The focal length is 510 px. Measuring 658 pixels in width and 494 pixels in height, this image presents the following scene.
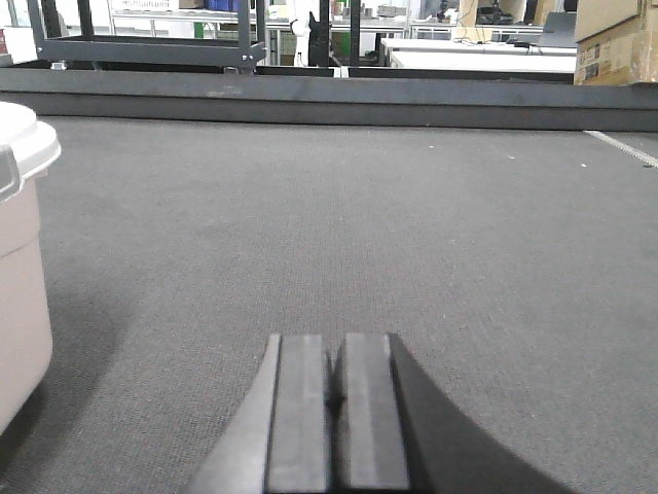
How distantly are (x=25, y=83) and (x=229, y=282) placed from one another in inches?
29.21

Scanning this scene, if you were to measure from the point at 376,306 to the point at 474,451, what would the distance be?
1.048 feet

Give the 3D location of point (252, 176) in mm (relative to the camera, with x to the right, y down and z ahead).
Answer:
(-98, -70, 663)

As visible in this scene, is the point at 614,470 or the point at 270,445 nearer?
the point at 270,445

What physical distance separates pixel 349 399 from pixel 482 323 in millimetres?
304

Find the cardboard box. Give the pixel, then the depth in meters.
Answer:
(617, 42), 0.953 meters

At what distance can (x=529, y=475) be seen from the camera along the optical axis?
0.07 m

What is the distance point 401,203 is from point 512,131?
0.43m

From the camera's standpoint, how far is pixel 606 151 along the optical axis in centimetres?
76.9

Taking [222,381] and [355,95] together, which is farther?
[355,95]

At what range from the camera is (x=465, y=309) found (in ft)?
1.27

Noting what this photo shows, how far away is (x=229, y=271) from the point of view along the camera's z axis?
1.423 feet

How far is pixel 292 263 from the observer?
0.45 metres

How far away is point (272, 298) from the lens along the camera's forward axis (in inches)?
15.55

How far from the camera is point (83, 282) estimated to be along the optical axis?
0.42 metres

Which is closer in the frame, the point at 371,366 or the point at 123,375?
the point at 371,366

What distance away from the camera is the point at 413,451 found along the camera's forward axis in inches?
2.93

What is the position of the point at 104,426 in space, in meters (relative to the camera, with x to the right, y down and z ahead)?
(-0.121, 0.106, 0.278)
